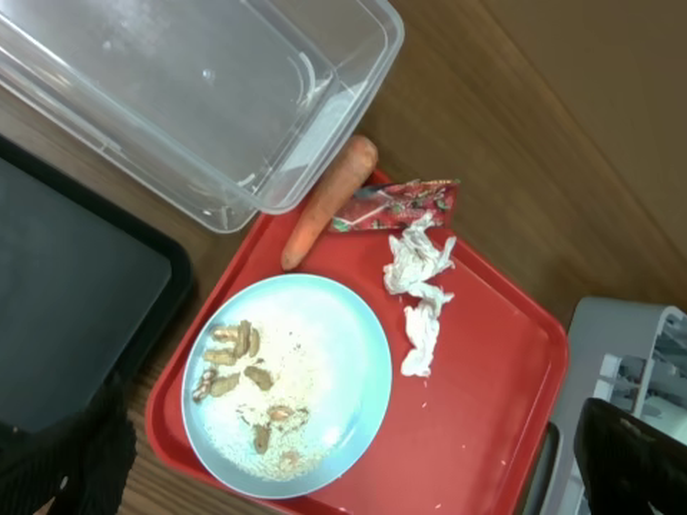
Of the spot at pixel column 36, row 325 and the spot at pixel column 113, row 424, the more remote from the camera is the spot at pixel column 36, row 325.
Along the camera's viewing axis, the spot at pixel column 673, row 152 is 22 inches out.
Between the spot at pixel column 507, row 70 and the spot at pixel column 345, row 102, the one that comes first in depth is the spot at pixel column 345, row 102.
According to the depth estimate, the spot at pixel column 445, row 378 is 19 inches from the camera.
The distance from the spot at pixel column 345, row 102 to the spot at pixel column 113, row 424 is 12 inches.
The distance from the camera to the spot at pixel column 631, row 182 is 25 inches.
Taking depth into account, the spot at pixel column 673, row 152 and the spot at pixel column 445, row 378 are 16 inches apart.
